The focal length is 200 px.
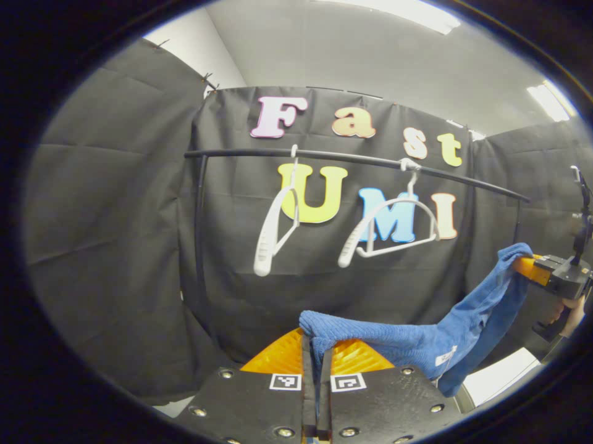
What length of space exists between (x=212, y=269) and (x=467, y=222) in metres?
1.366

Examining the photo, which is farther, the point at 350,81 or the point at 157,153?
the point at 350,81

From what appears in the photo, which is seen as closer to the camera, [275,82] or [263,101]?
[263,101]

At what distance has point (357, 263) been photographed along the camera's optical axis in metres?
0.858

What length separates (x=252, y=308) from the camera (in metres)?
0.847

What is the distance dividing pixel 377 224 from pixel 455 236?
18.03 inches

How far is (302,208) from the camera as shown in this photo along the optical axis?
90.5 cm

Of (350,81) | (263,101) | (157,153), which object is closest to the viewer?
(157,153)

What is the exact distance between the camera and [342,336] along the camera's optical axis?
0.104m

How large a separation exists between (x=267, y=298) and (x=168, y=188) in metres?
0.760

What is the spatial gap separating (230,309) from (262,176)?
0.753m

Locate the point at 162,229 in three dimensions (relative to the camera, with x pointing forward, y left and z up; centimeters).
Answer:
(77.3, 63.2, -3.5)

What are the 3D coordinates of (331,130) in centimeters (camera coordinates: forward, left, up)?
(92.3, -17.3, 54.9)

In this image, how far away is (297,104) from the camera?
0.920 metres

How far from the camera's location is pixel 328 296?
0.854 m

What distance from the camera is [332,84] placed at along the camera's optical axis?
1.890 meters

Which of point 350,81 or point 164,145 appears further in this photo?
point 350,81

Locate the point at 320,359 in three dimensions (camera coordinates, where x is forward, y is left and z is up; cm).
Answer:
(8.8, -1.2, -9.1)

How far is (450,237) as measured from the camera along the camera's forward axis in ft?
2.603

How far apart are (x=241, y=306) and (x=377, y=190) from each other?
927mm

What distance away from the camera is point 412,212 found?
885 millimetres

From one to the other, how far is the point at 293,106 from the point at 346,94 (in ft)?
1.084

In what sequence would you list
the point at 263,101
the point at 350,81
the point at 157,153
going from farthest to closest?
the point at 350,81, the point at 263,101, the point at 157,153
